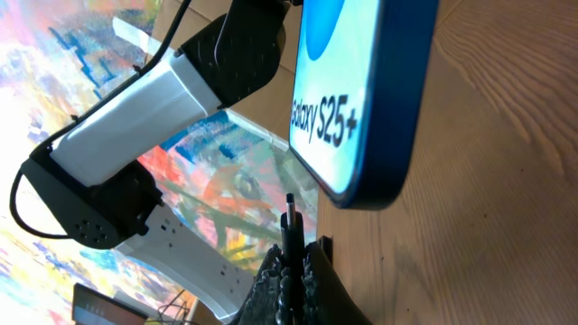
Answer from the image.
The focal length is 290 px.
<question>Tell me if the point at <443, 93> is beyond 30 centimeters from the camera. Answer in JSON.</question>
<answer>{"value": true}</answer>
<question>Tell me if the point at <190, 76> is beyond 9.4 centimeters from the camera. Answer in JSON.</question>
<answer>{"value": true}</answer>
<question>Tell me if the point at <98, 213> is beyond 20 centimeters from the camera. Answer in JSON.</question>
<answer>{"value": true}</answer>
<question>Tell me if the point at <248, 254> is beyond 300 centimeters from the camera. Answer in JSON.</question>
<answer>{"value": false}</answer>
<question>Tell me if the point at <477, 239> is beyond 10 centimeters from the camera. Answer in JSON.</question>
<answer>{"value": true}</answer>
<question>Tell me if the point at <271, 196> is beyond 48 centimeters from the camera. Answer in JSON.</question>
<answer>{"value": true}</answer>
